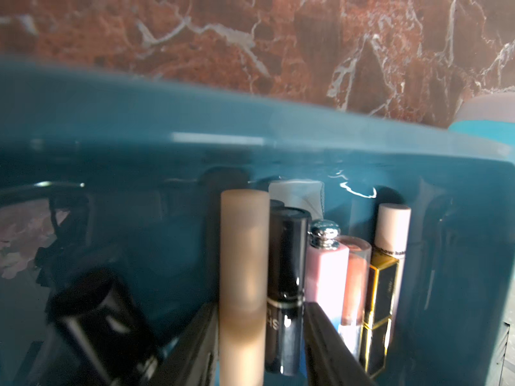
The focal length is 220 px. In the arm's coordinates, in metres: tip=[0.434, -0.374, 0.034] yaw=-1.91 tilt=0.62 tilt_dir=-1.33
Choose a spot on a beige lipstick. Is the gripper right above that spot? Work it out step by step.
Beige lipstick: pixel (244, 267)
Spot straight below the gripper: (260, 314)
Offset right in the image ≈ -0.009 m
Offset up in the image ≈ 0.025 m
Image right, in the arm's axes = (cos(yaw), sin(yaw)) = (cos(-1.91), sin(-1.91)) = (-0.333, -0.943)
Image up, in the arm's axes = (-sin(yaw), cos(yaw)) = (0.943, -0.333)
Move = offset right × image right + offset up × image up = -0.009 × (-0.333, -0.943) + 0.025 × (0.943, -0.333) = (0.027, 0.000) m
New position = tip + move = (0.434, -0.374) + (0.027, 0.000) = (0.461, -0.374) m
Distance to move = √(0.027² + 0.000²) = 0.027 m
Lined up (within 0.02 m)? 0.027 ≥ 0.02, so no
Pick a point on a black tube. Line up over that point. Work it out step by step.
Black tube: pixel (287, 267)
Spot straight below the gripper: (260, 314)
Offset right in the image ≈ 0.013 m
Offset up in the image ≈ 0.018 m
Image right, in the arm's axes = (cos(yaw), sin(yaw)) = (cos(-1.91), sin(-1.91)) = (-0.333, -0.943)
Image up, in the arm's axes = (-sin(yaw), cos(yaw)) = (0.943, -0.333)
Move = offset right × image right + offset up × image up = 0.013 × (-0.333, -0.943) + 0.018 × (0.943, -0.333) = (0.013, -0.018) m
New position = tip + move = (0.434, -0.374) + (0.013, -0.018) = (0.447, -0.392) m
Distance to move = √(0.013² + (-0.018)²) = 0.022 m
Lined up before the move (within 0.02 m)? 0.022 ≥ 0.02, so no
